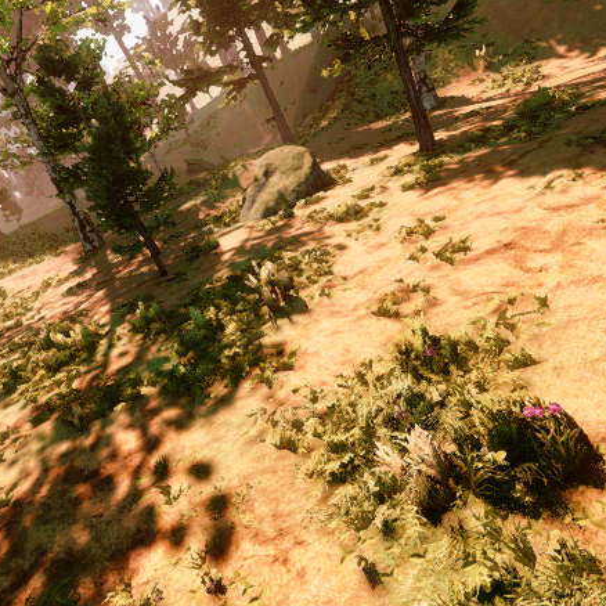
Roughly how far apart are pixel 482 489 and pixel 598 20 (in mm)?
18313

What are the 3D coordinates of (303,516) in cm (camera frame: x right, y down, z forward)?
(-2, 153, 332)

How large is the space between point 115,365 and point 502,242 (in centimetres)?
578

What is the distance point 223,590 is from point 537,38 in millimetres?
19735

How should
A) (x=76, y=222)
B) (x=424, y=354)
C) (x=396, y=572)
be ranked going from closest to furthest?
(x=396, y=572) → (x=424, y=354) → (x=76, y=222)

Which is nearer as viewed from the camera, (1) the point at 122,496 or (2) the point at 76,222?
(1) the point at 122,496

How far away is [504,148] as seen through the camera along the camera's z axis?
30.2 ft

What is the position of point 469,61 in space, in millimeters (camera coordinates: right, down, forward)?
(6500, -9634, 17787)

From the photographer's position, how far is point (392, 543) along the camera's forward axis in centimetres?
292

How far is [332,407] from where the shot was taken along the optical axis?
4206mm

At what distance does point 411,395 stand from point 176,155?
108 feet

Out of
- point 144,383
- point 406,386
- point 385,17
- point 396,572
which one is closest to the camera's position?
point 396,572

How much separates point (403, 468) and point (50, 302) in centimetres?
1271

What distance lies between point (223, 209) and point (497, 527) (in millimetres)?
13472

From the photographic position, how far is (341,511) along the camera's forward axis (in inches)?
127

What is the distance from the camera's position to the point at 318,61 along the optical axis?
24.0m

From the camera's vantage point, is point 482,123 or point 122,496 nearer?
point 122,496

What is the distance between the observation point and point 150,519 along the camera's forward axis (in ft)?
12.4

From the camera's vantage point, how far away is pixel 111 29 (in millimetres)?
40408

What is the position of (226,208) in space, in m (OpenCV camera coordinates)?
(-2.70, -3.30, 14.84)

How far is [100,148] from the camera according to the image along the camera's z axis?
886 cm

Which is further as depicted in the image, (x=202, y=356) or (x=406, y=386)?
(x=202, y=356)

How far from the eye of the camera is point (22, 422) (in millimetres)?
6125
